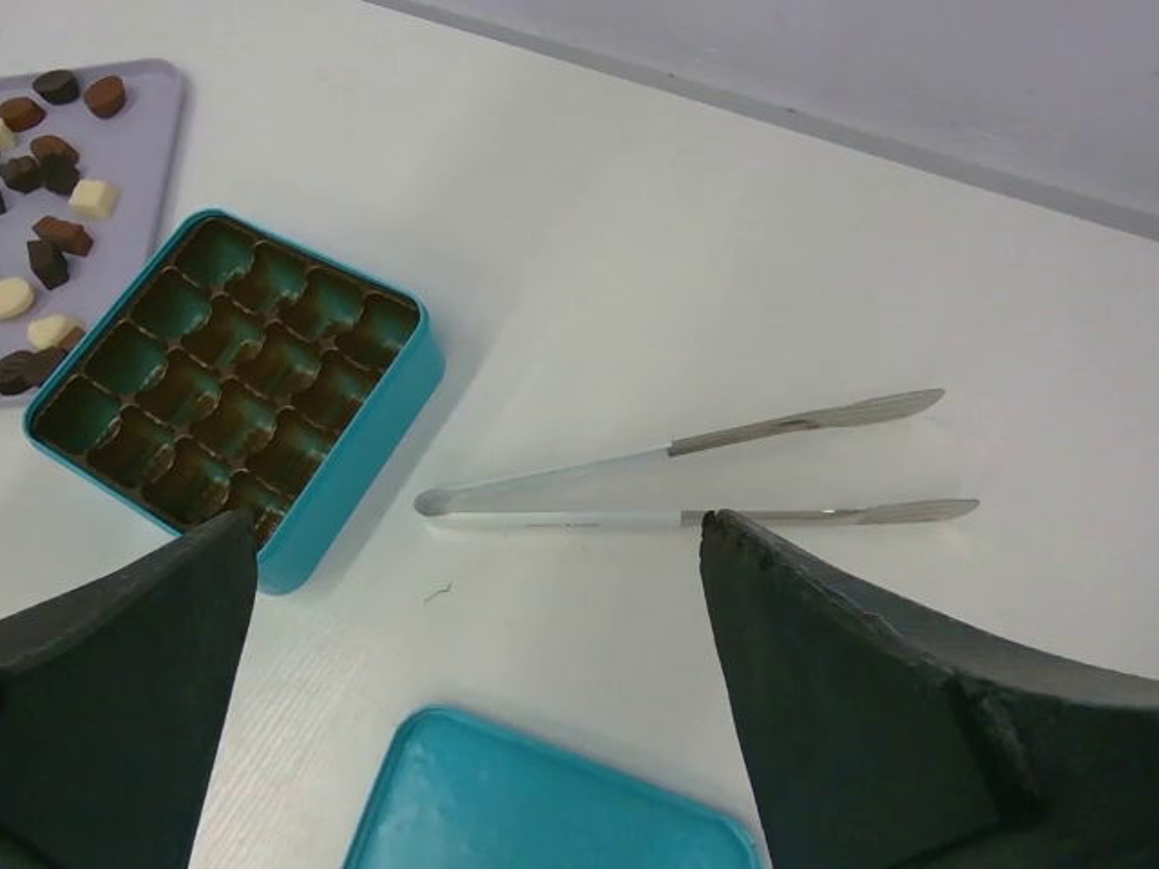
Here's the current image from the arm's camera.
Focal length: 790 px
Quick check: how far is the teal box @ (x=234, y=397) from the chocolate @ (x=105, y=91) (cm)? Roughly is fine. Use a full sentence. -> The 3D distance between the teal box @ (x=234, y=397) and the chocolate @ (x=105, y=91) comes to 33 centimeters.
How far away from the viewer does the teal box @ (x=234, y=397) sit (cm)? Roughly is fine. Use a full sentence. -> Measured from the camera, the teal box @ (x=234, y=397) is 45 centimeters away.
how wide the teal box @ (x=234, y=397) is (cm)? Roughly is fine. Use a full sentence. -> In reality, the teal box @ (x=234, y=397) is 19 centimeters wide.
what depth is the lilac tray @ (x=122, y=143) at
Answer in cm. Roughly is fine. Use a full sentence. -> The distance between the camera and the lilac tray @ (x=122, y=143) comes out to 60 centimeters.
